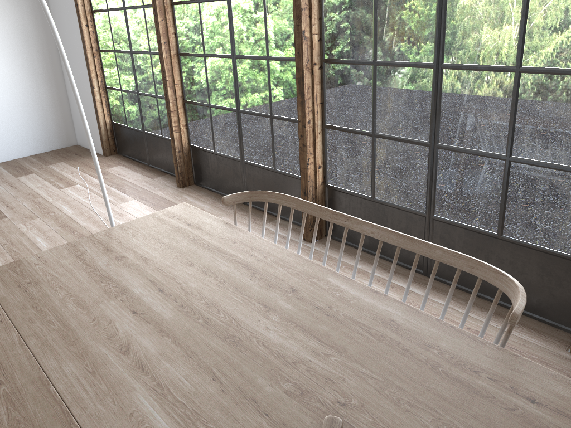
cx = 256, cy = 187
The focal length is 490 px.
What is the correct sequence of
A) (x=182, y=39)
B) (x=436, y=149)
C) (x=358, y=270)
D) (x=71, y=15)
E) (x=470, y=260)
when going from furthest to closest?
(x=71, y=15)
(x=182, y=39)
(x=358, y=270)
(x=436, y=149)
(x=470, y=260)

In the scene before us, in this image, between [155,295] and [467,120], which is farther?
[467,120]

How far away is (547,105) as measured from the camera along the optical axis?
7.34 feet

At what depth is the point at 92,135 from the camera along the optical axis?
633 centimetres

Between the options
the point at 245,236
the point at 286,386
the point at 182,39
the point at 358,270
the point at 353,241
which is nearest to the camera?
the point at 286,386

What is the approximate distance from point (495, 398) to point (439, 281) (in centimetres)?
190

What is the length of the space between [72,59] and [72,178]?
5.47 feet

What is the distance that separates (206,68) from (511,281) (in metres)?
3.25

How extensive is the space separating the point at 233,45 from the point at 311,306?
2761 mm

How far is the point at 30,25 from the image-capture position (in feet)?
20.1

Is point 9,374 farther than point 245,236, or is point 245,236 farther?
point 245,236

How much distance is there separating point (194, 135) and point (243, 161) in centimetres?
75

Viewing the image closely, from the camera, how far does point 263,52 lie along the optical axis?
361 centimetres

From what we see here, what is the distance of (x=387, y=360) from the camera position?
129cm

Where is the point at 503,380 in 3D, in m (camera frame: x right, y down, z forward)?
(0.60, 0.47, 1.19)

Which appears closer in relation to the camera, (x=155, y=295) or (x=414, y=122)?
(x=155, y=295)

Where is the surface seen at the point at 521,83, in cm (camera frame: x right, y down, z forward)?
(123, -49, 230)

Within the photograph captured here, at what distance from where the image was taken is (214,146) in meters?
4.46

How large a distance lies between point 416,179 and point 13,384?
2310 mm

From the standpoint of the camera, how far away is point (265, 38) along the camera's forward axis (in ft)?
11.6

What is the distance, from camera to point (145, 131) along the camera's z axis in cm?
544

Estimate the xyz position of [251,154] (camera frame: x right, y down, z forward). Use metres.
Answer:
(-0.04, -0.27, 4.06)

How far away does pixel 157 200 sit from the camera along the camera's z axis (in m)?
4.59
